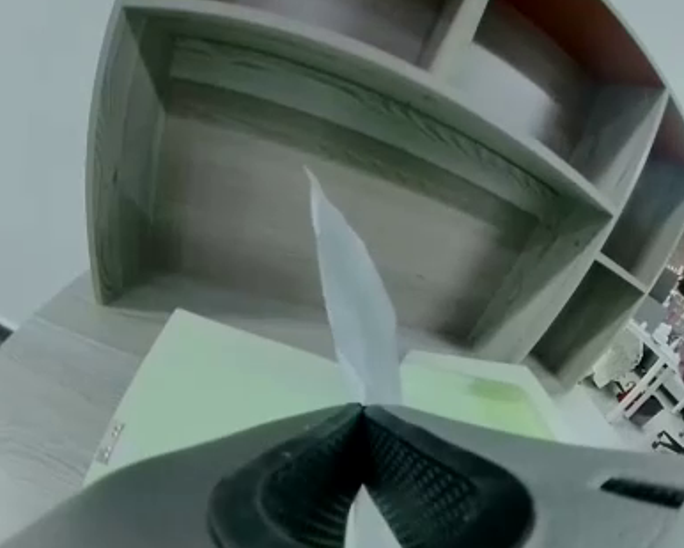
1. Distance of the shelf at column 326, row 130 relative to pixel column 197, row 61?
~0.191 meters
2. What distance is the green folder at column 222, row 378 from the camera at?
~0.250 meters
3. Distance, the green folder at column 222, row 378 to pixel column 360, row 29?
~0.434 meters
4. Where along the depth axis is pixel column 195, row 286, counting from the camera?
~0.395 meters
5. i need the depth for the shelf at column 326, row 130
~0.325 meters
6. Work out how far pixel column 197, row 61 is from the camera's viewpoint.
~0.263 meters
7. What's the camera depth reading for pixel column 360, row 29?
~0.265 meters
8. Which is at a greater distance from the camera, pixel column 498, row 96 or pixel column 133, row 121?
Pixel column 498, row 96
